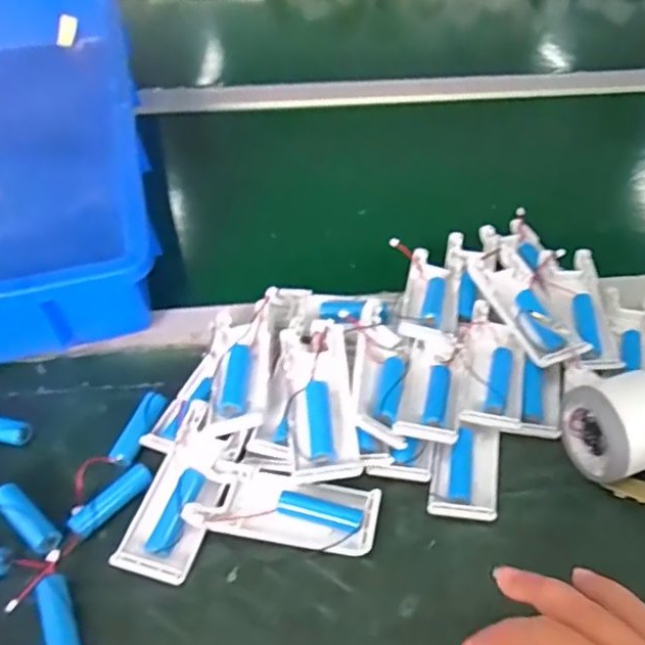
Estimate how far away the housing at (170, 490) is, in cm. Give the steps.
Edge pixels: (205, 402), (118, 568)
Physical size ≈ 10.9 cm
Apparent size = sqrt((205 - 118)^2 + (568 - 402)^2) = 187 px
Focal length ≈ 630 px
Distance = focal length * physical size / apparent size = 630 * 10.9 / 187 = 36.7 cm
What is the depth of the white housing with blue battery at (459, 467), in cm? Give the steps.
Edge pixels: (466, 424), (466, 519)
Physical size ≈ 5.9 cm
Apparent size = 519 - 424 = 95 px
Distance = focal length * physical size / apparent size = 630 * 5.9 / 95 = 39.1 cm
